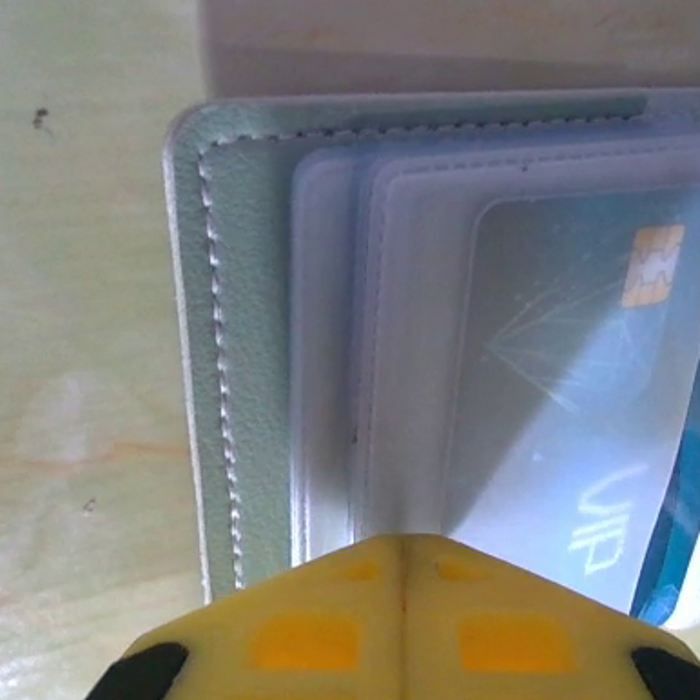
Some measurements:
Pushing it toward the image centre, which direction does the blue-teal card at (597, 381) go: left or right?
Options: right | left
left
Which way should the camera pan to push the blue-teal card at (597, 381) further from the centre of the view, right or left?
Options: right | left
left
